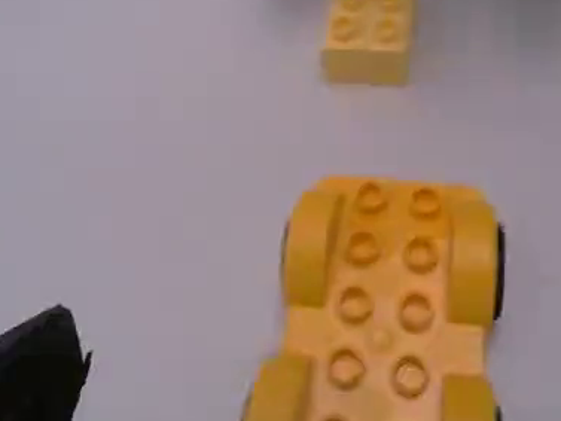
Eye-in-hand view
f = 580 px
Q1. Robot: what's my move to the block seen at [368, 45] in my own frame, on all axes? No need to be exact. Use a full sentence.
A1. For the tool tip to get to the block seen at [368, 45], move it 0 cm to the right, 1 cm up and 13 cm forward.

